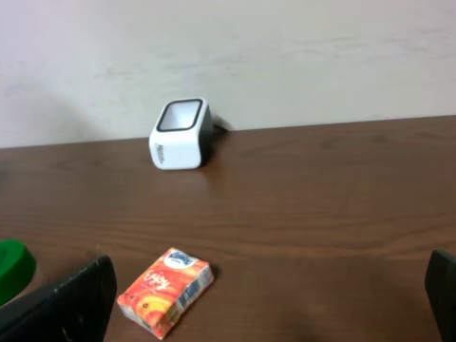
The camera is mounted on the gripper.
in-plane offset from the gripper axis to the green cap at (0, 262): 22.5 centimeters to the left, 10.7 centimeters down
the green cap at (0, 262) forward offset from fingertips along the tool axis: 12.8 centimeters
